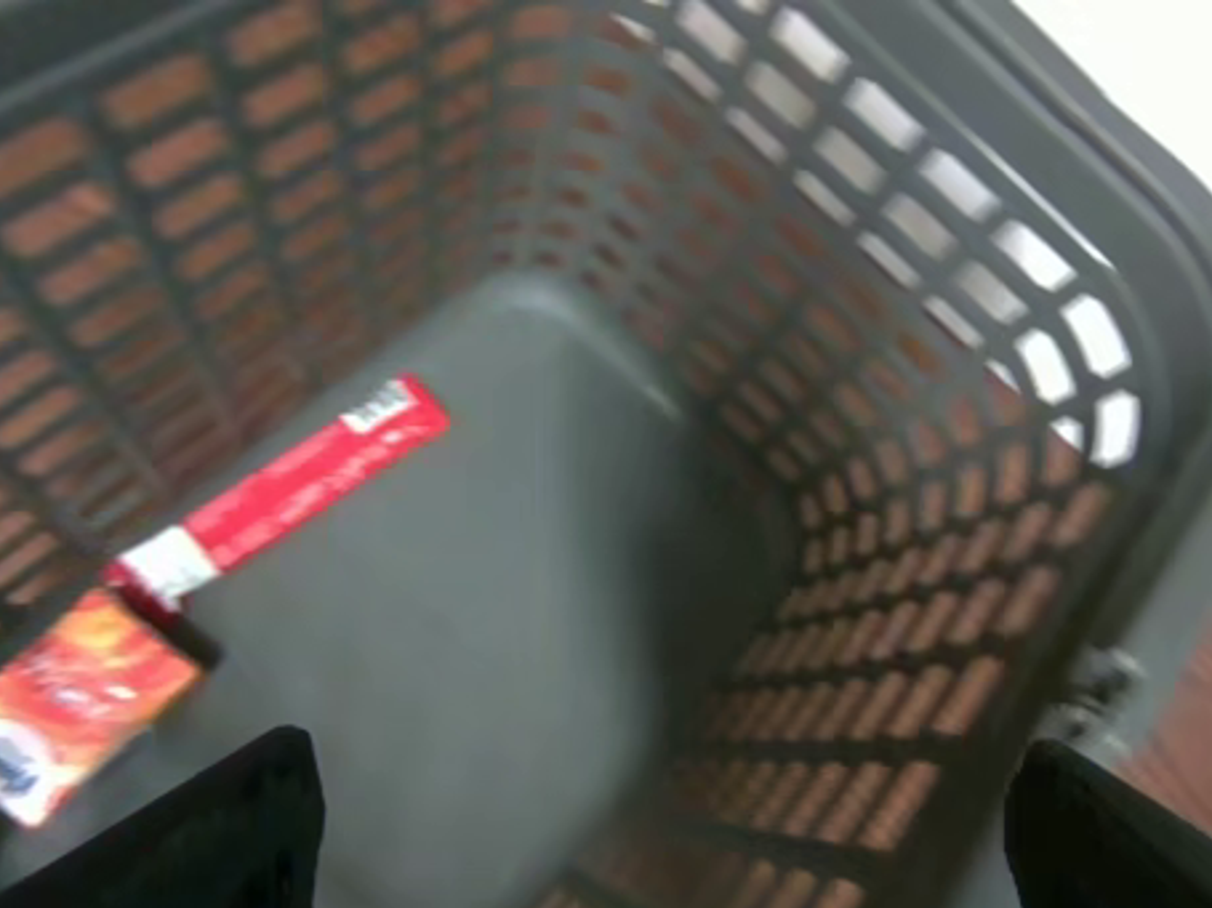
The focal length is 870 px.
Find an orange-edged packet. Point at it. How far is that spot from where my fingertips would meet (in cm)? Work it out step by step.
Where the fingertips would meet: at (660, 786), depth ≈ 9.5 cm
Orange-edged packet: at (27, 736), depth ≈ 31.1 cm
Forward = object depth - fingertip depth = 31.1 - 9.5 = 21.6 cm
Right of the fingertips ≈ -23.3 cm
Down from the fingertips ≈ 5.9 cm
Straight-line distance = sqrt(forward^2 + right^2 + down^2) = sqrt(21.6^2 + (-23.3)^2 + 5.9^2) = 32.3 cm
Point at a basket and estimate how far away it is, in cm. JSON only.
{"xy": [827, 310], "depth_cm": 36.2}
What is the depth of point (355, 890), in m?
0.344
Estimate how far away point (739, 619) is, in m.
0.427
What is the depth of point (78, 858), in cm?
6.6
